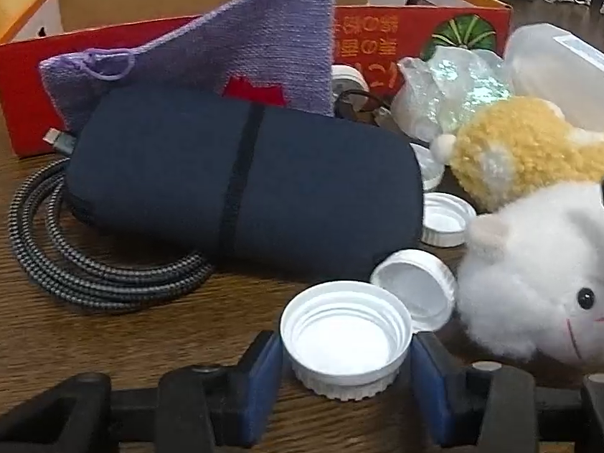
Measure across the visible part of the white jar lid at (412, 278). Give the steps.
True size ≈ 2.9 cm
Endpoints: (392, 255), (449, 319)
Size in the image = √((449 - 392)² + (319 - 255)²) = 86 px
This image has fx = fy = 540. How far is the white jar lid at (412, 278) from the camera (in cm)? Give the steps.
Distance = focal length · true size / size in the image = 540 · 2.9 / 86 = 18.2 cm
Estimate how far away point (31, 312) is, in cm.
18.4
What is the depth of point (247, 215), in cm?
19.0
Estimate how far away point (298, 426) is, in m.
0.154
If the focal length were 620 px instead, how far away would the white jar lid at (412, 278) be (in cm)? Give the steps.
Distance = focal length · true size / size in the image = 620 · 2.9 / 86 = 20.9 cm
